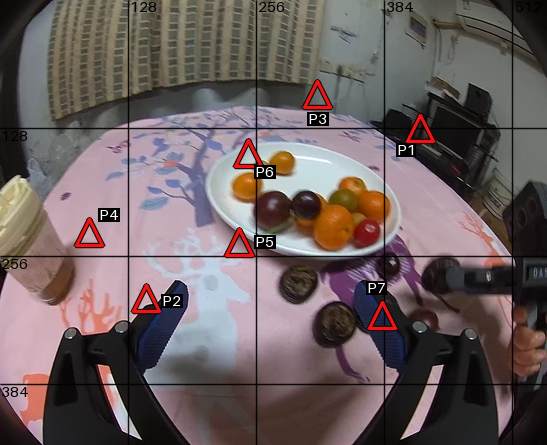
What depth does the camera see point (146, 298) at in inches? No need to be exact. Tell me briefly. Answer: It's roughly 6 inches from the lens.
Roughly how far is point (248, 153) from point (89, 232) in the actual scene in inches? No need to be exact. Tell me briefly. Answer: I'd say 11 inches.
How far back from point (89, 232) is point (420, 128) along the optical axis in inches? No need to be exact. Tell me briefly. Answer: By about 39 inches.
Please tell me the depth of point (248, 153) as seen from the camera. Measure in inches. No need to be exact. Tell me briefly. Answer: Estimated at 13 inches.
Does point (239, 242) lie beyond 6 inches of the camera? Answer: Yes.
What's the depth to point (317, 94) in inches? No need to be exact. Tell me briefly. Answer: 41 inches from the camera.
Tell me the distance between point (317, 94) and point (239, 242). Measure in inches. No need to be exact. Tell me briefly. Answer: That's roughly 46 inches.
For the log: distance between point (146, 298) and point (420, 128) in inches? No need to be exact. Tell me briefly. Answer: The distance is about 72 inches.
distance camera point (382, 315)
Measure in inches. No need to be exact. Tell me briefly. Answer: 3 inches, roughly.
